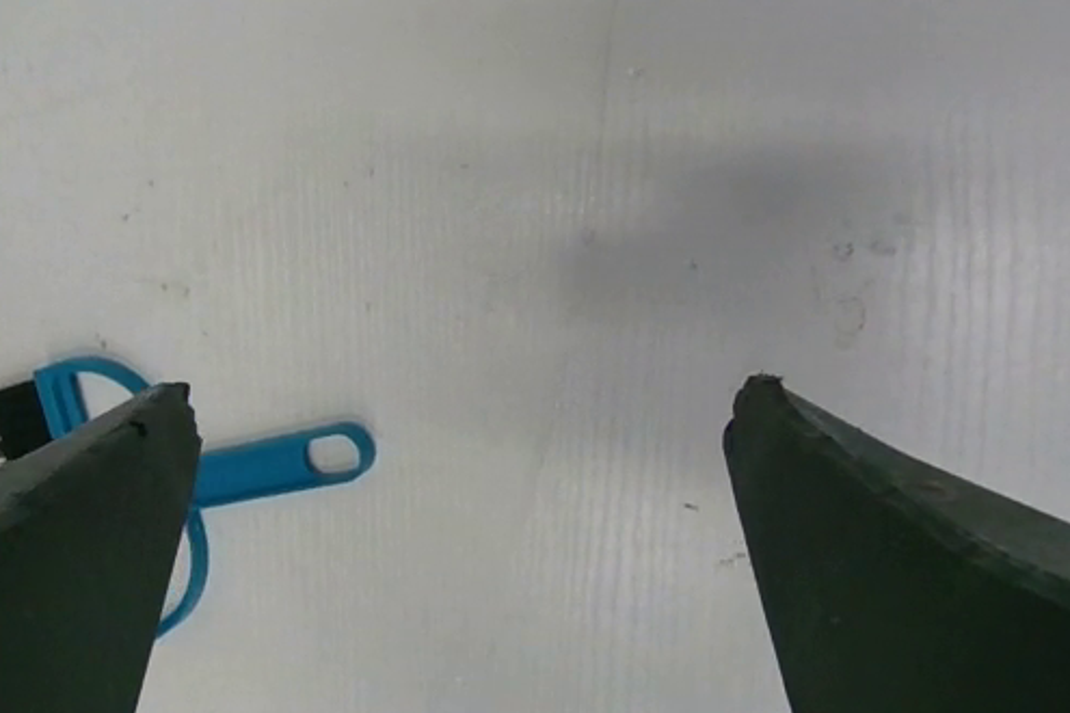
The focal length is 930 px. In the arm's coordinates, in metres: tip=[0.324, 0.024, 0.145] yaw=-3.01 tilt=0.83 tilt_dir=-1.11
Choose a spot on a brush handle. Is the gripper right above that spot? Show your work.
Brush handle: at (266, 463)
Spot straight below the gripper: (611, 292)
Error right in the picture ≈ -0.118 m
Error up in the picture ≈ -0.063 m
Picture right, in the arm's axes = (cos(yaw), sin(yaw)) = (cos(-3.01), sin(-3.01)) = (-0.991, -0.131)
Picture up, in the arm's axes = (-sin(yaw), cos(yaw)) = (0.131, -0.991)
Move = error right * picture right + error up * picture up = -0.118 * (-0.991, -0.131) + (-0.063) * (0.131, -0.991) = (0.109, 0.078) m
Goal = tip + move = (0.324, 0.024) + (0.109, 0.078) = (0.433, 0.102) m
Length of the move = sqrt(0.109^2 + 0.078^2) = 0.134 m
Lined up (within 0.02 m)? 0.134 >= 0.02, so no
